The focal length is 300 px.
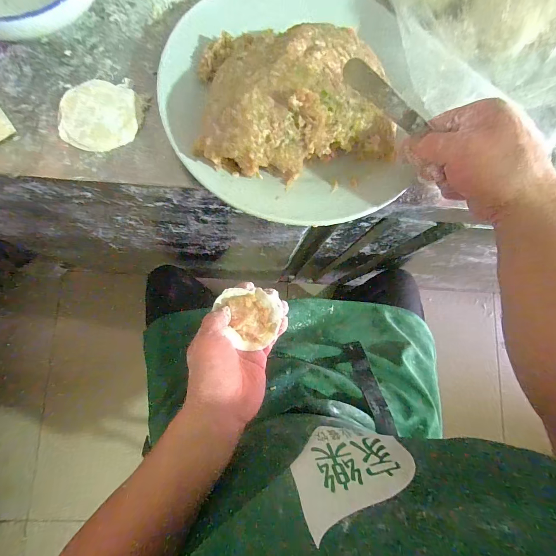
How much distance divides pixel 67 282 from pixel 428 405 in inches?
45.34

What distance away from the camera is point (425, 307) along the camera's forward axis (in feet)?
3.932

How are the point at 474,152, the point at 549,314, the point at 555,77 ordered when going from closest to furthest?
the point at 474,152
the point at 549,314
the point at 555,77

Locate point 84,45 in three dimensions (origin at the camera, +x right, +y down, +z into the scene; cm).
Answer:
(-21.7, -26.0, 33.2)

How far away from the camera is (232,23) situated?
33.8 cm

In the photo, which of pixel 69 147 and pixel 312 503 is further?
pixel 69 147

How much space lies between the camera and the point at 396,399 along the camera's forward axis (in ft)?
1.513

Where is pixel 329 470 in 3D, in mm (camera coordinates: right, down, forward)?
(46, 172, 266)

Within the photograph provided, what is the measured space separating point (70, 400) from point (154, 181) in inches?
44.03

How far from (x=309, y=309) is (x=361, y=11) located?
43.8 cm

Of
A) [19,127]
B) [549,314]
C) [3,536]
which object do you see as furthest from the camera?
[3,536]

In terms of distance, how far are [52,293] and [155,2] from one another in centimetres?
98.6

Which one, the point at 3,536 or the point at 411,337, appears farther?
the point at 3,536

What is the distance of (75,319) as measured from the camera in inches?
42.77

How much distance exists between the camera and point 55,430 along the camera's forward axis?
1.004 metres

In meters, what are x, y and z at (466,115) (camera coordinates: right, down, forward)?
(0.157, -0.135, 0.255)

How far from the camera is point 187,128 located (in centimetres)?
29.7

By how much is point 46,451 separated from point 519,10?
4.932ft

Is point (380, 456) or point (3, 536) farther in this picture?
point (3, 536)

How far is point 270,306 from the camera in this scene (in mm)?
339

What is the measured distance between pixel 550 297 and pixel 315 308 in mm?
359

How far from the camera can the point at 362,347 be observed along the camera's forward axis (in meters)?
0.510

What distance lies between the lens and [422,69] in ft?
1.060
